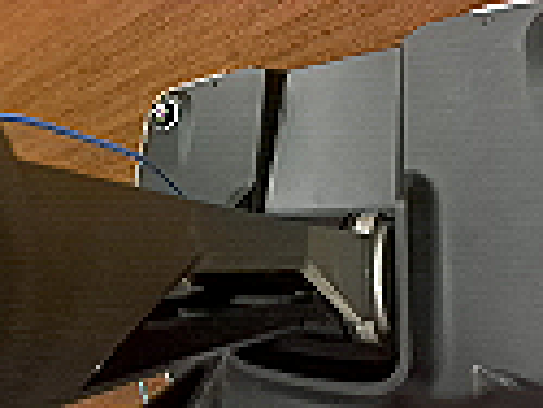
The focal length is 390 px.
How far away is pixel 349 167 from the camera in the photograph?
1.616ft

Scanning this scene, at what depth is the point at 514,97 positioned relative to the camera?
38.8 cm

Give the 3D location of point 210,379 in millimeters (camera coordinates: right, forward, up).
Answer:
(-18, 116, -52)

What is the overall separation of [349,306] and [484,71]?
29.8cm

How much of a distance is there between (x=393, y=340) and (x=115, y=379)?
27.5 cm

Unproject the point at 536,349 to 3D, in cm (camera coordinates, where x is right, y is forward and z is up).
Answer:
(23.4, 33.3, -12.9)

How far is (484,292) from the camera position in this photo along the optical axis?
0.359m

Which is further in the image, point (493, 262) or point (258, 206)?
point (258, 206)

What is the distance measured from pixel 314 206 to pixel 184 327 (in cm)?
31.9

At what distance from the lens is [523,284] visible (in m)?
0.349

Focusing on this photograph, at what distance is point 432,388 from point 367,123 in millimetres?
312

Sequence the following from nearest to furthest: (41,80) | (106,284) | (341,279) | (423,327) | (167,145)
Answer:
(106,284) → (341,279) → (423,327) → (167,145) → (41,80)

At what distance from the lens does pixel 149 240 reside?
0.151m

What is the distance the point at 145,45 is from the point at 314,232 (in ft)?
2.876

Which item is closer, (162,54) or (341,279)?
(341,279)

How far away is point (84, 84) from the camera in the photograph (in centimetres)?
107.2

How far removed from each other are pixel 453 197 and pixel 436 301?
0.351ft

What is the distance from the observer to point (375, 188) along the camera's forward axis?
0.462 meters

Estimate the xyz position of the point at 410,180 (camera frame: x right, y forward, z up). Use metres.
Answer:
(0.150, 0.415, 0.026)

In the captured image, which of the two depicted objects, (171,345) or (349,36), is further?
(349,36)

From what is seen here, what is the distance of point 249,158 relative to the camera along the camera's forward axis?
1.757 feet

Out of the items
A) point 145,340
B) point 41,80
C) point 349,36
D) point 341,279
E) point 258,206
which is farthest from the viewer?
point 41,80

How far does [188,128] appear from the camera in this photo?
1.991 feet
